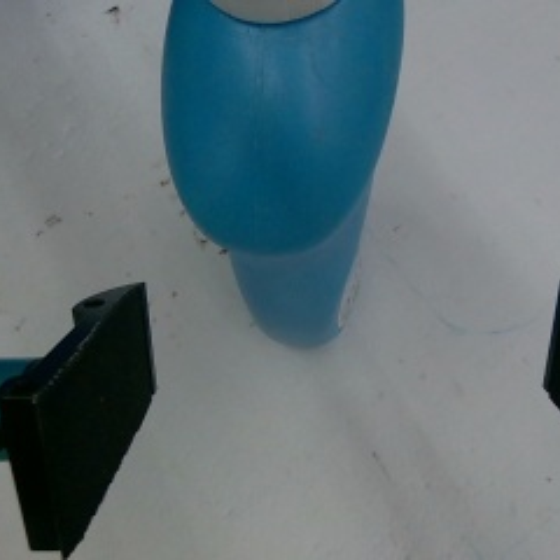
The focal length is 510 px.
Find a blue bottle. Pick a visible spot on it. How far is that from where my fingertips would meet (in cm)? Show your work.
Where the fingertips would meet: at (335, 309), depth: about 11.2 cm
Blue bottle: at (281, 66), depth: about 9.5 cm
Ahead = object depth - fingertip depth = 9.5 - 11.2 = -1.7 cm
Right of the fingertips: about -1.2 cm
Down from the fingertips: about -4.7 cm
Total distance = sqrt(ahead^2 + right^2 + down^2) = sqrt((-1.7)^2 + (-1.2)^2 + (-4.7)^2) = 5.1 cm
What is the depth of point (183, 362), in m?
0.251
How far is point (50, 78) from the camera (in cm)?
30.7
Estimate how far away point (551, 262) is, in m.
0.252
